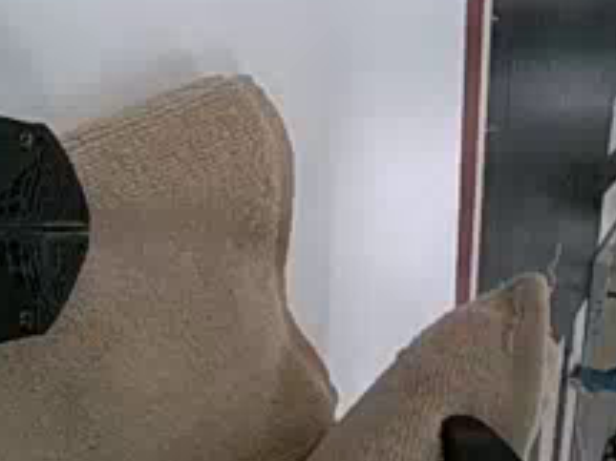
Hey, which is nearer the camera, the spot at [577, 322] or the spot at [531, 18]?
The spot at [531, 18] is closest.

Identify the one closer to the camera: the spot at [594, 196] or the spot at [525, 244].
The spot at [525, 244] is nearer the lens.

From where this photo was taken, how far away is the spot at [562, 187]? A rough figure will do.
Roughly 4.7 m.

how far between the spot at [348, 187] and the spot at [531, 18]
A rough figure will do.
Looks like 3.5 m.

